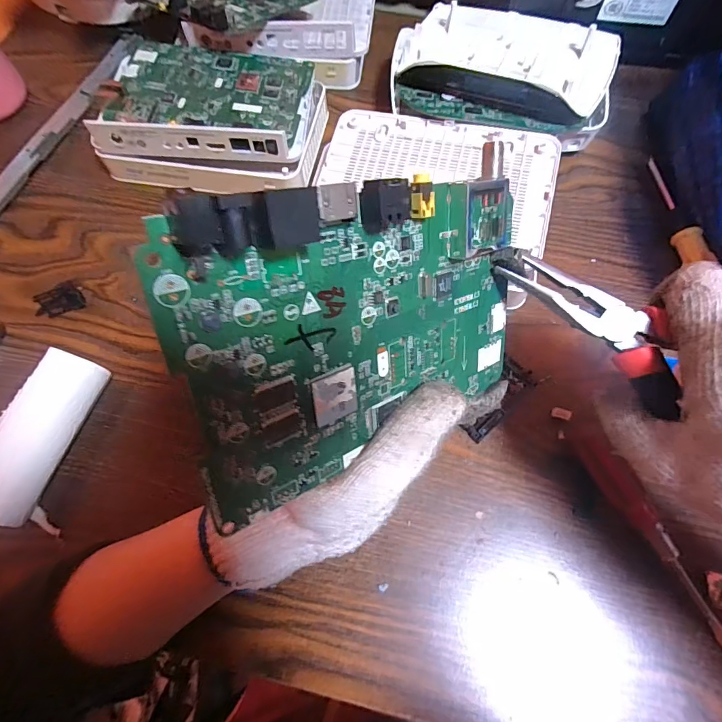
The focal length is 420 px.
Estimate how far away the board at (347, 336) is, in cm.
16.0
